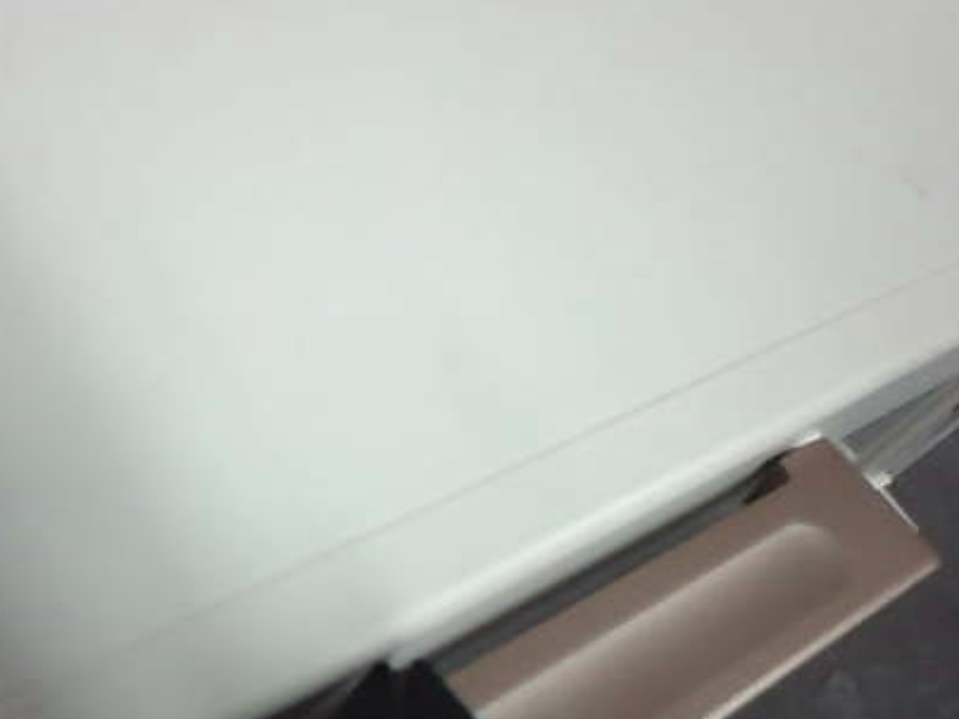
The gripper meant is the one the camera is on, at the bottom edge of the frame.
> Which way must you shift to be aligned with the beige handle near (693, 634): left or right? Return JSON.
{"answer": "right"}
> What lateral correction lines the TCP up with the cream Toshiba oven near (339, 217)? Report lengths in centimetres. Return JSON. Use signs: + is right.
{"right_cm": -1.0}
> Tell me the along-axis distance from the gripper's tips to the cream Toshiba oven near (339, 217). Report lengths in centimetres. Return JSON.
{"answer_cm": 5.1}
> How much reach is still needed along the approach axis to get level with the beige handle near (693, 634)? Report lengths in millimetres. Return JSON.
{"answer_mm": 23}
